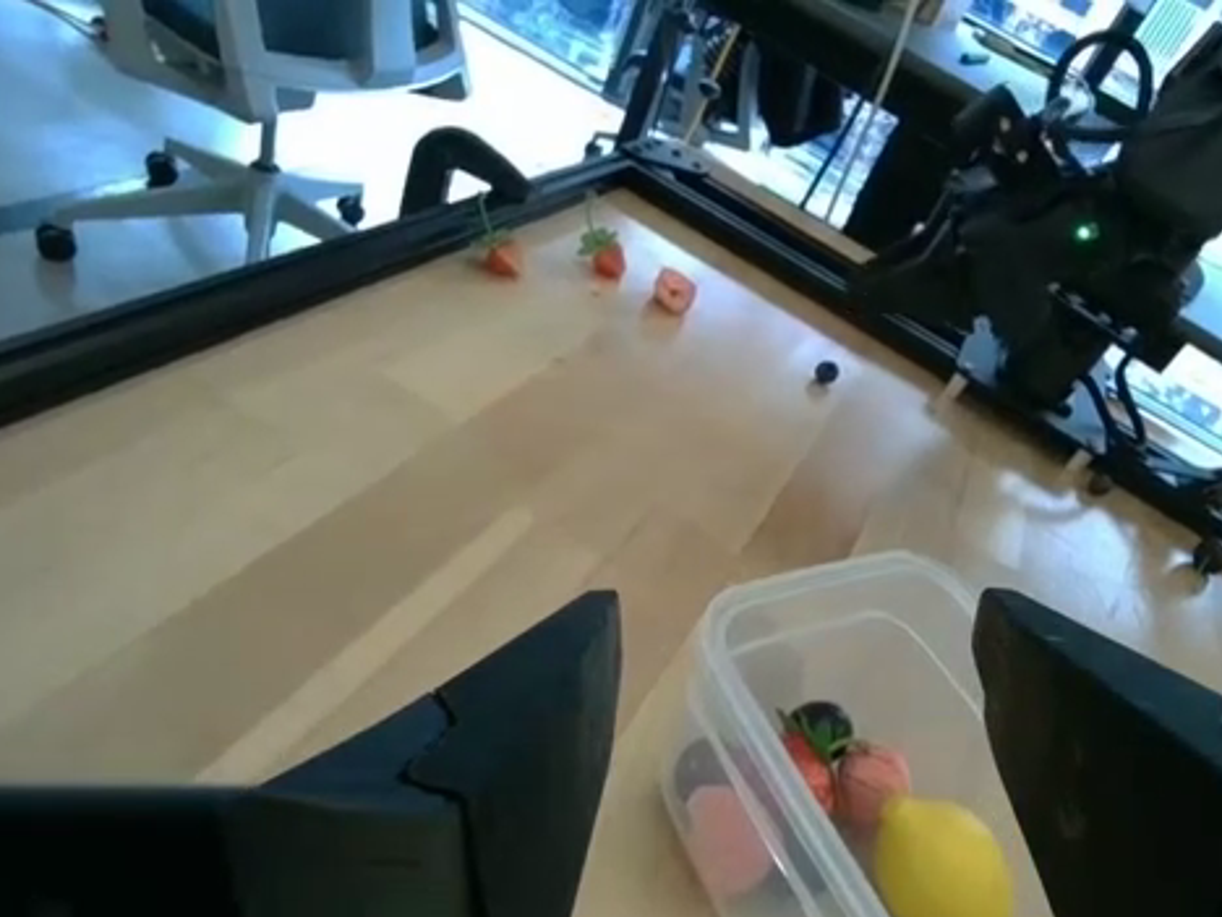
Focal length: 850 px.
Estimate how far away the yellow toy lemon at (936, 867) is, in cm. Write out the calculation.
True span ≈ 4.4 cm
Edge pixels: (876, 867), (1006, 867)
Apparent span = 1006 − 876 = 130 px
Distance = focal length × true span / apparent span = 850 × 4.4 / 130 = 28.8 cm
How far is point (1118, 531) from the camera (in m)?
0.602
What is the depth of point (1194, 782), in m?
0.062
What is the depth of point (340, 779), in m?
0.061
